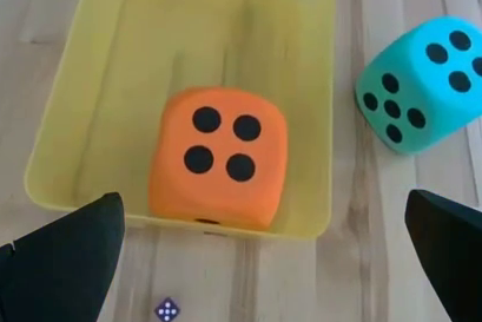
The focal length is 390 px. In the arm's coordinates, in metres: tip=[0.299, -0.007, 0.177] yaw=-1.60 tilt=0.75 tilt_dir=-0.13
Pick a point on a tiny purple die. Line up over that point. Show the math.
Tiny purple die: pixel (167, 313)
Where the gripper would land: (227, 271)
Gap right in the picture ~ -0.041 m
Gap up in the picture ~ -0.028 m
Picture right, in the arm's axes = (cos(yaw), sin(yaw)) = (cos(-1.60), sin(-1.60)) = (-0.029, -1.000)
Picture up, in the arm's axes = (-sin(yaw), cos(yaw)) = (1.000, -0.029)
Move = gap right * picture right + gap up * picture up = -0.041 * (-0.029, -1.000) + (-0.028) * (1.000, -0.029) = (-0.027, 0.042) m
Goal = tip + move = (0.299, -0.007) + (-0.027, 0.042) = (0.272, 0.035) m
Length of the move = sqrt((-0.027)**2 + 0.042**2) = 0.050 m
Lined up to begin with (within 0.02 m)? 0.050 >= 0.02, so no
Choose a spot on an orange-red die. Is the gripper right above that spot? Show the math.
Orange-red die: pixel (216, 159)
Where the gripper would land: (227, 271)
Gap right in the picture ~ -0.013 m
Gap up in the picture ~ 0.057 m
Picture right, in the arm's axes = (cos(yaw), sin(yaw)) = (cos(-1.60), sin(-1.60)) = (-0.029, -1.000)
Picture up, in the arm's axes = (-sin(yaw), cos(yaw)) = (1.000, -0.029)
Move = gap right * picture right + gap up * picture up = -0.013 * (-0.029, -1.000) + 0.057 * (1.000, -0.029) = (0.057, 0.011) m
Goal = tip + move = (0.299, -0.007) + (0.057, 0.011) = (0.356, 0.004) m
Length of the move = sqrt(0.057**2 + 0.011**2) = 0.058 m
Lined up (within 0.02 m)? 0.058 >= 0.02, so no
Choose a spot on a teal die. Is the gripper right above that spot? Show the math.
Teal die: pixel (430, 84)
Where the gripper would land: (227, 271)
Gap right in the picture ~ 0.137 m
Gap up in the picture ~ 0.121 m
Picture right, in the arm's axes = (cos(yaw), sin(yaw)) = (cos(-1.60), sin(-1.60)) = (-0.029, -1.000)
Picture up, in the arm's axes = (-sin(yaw), cos(yaw)) = (1.000, -0.029)
Move = gap right * picture right + gap up * picture up = 0.137 * (-0.029, -1.000) + 0.121 * (1.000, -0.029) = (0.117, -0.141) m
Goal = tip + move = (0.299, -0.007) + (0.117, -0.141) = (0.416, -0.148) m
Length of the move = sqrt(0.117**2 + (-0.141)**2) = 0.183 m
Lined up (within 0.02 m)? 0.183 >= 0.02, so no
